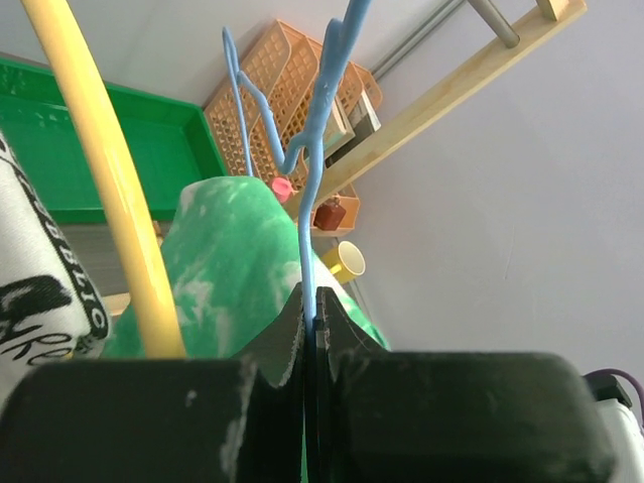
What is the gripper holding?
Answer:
A light blue hanger
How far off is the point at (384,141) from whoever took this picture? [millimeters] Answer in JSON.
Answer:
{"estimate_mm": 371}
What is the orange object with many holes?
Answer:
Basket
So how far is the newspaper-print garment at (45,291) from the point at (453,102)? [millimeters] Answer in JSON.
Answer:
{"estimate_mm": 311}
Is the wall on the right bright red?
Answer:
No, it's pale grey
